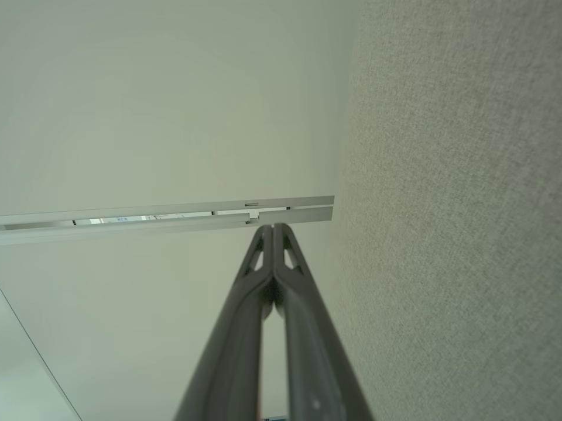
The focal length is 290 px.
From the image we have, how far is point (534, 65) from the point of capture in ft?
0.447

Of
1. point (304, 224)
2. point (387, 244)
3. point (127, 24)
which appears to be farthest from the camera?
point (304, 224)

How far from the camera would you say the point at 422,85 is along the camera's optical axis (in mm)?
223

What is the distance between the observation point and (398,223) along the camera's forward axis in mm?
260

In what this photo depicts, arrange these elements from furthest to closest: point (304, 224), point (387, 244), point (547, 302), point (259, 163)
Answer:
point (304, 224) → point (259, 163) → point (387, 244) → point (547, 302)

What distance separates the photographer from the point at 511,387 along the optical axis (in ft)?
0.499

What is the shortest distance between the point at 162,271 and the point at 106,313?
252 mm

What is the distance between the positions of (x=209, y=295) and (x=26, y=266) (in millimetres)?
509

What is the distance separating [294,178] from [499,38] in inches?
23.30

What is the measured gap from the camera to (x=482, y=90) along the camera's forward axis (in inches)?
6.57

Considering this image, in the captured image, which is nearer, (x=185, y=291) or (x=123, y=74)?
(x=123, y=74)

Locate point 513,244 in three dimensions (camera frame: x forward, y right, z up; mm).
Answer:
(150, 117, -17)

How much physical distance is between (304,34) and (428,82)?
451 millimetres

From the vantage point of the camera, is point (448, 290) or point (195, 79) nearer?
point (448, 290)

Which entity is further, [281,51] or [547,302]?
[281,51]

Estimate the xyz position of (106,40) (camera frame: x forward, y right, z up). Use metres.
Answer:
(0.542, -0.344, 0.337)

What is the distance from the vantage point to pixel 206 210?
0.757 m

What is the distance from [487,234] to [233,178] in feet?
1.998

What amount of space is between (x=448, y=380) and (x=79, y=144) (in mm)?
774

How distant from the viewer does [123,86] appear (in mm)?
588

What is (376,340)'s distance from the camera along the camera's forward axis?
0.304 meters

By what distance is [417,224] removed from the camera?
9.10 inches

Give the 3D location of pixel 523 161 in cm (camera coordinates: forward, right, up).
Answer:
(14.4, 11.7, 2.4)
